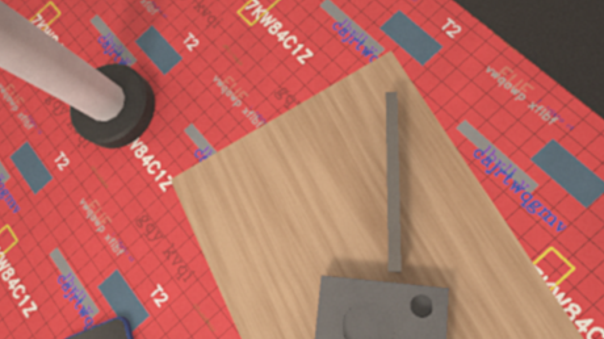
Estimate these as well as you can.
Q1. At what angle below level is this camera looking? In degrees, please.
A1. 70°

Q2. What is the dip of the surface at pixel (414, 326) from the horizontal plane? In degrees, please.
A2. 0°

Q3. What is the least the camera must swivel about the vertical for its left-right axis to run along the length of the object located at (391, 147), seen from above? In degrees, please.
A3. 89°

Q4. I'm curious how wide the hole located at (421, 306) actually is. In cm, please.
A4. 1.9 centimetres

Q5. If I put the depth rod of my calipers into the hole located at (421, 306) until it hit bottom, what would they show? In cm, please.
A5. 1.1 centimetres

